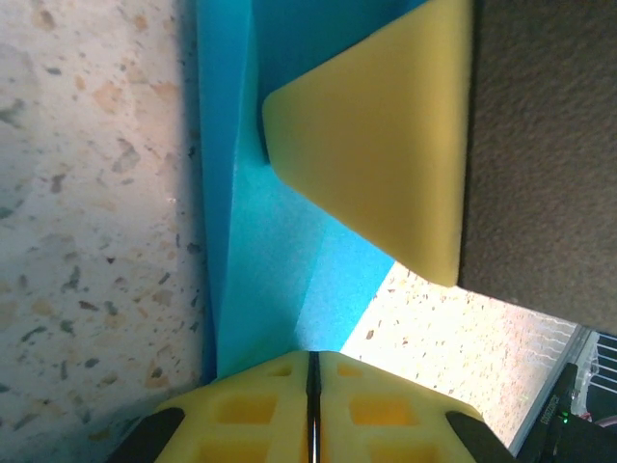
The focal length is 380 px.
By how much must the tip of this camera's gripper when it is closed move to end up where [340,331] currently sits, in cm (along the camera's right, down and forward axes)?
(0.8, -0.6, 1.2)

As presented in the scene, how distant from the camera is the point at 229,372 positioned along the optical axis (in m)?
0.08

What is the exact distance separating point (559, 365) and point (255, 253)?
0.45 metres

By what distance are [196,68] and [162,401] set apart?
0.198 ft

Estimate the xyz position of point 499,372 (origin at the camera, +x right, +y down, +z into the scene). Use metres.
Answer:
(0.120, 0.089, 0.233)

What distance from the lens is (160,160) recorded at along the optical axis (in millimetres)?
62

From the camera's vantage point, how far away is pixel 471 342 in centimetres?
18.6

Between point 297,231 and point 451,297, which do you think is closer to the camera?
point 297,231

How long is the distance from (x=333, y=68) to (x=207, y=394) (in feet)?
0.19

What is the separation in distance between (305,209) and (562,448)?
1.321 ft

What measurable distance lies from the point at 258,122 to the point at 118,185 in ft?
0.09

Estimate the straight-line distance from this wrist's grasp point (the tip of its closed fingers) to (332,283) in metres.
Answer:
0.02

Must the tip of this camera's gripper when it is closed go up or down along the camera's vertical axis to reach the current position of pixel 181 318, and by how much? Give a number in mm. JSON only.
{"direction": "up", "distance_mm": 18}

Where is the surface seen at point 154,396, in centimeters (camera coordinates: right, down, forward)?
(-2.8, 3.0, 6.8)

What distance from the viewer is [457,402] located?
0.218 ft

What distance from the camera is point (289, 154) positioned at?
6.6cm

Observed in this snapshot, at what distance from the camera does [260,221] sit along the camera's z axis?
0.252 feet

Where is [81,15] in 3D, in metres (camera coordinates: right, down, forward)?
(-0.031, -0.029, 0.051)

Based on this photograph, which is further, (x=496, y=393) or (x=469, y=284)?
(x=496, y=393)

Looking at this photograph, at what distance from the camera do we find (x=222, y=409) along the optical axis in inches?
2.62

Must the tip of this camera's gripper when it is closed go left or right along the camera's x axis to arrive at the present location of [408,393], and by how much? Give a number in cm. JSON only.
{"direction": "right", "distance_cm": 1.7}

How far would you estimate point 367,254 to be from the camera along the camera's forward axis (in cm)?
10.5

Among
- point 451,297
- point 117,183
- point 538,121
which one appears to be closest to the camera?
point 538,121

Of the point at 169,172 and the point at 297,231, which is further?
the point at 297,231

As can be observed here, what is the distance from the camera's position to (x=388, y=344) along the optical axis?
127 millimetres

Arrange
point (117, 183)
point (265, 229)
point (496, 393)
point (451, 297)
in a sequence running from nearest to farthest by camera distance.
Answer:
point (117, 183)
point (265, 229)
point (451, 297)
point (496, 393)

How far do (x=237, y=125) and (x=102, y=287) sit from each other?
0.03 metres
